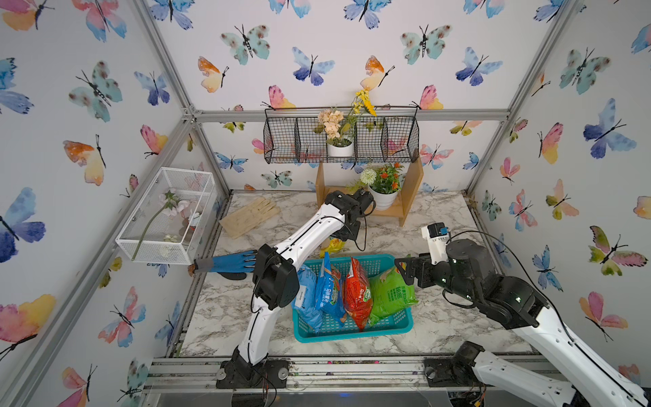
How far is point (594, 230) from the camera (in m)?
0.656
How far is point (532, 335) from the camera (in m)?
0.428
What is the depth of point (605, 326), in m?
0.630
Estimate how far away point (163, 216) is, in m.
0.757
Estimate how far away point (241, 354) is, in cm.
64.3
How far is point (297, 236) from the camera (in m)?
0.564
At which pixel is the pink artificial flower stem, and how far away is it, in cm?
(172, 204), 76.1 cm
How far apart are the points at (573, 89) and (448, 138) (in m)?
0.382
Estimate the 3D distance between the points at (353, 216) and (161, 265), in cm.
66.2
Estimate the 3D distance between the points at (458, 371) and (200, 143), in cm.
116.2
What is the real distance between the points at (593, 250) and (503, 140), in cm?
52.5
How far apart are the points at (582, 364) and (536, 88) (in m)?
0.845
